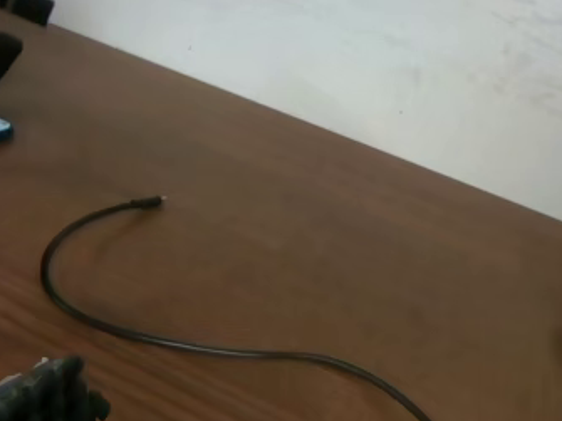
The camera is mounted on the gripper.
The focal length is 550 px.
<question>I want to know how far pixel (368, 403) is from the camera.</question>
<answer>31.7 centimetres</answer>
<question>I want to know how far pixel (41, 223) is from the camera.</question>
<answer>39.5 centimetres</answer>
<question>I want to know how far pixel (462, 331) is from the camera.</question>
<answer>38.9 centimetres</answer>
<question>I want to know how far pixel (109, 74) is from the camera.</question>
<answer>63.8 centimetres</answer>
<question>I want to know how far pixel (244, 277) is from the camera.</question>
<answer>39.0 centimetres</answer>
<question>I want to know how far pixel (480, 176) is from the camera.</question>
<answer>60.1 centimetres</answer>
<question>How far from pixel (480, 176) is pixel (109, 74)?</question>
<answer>43.7 centimetres</answer>
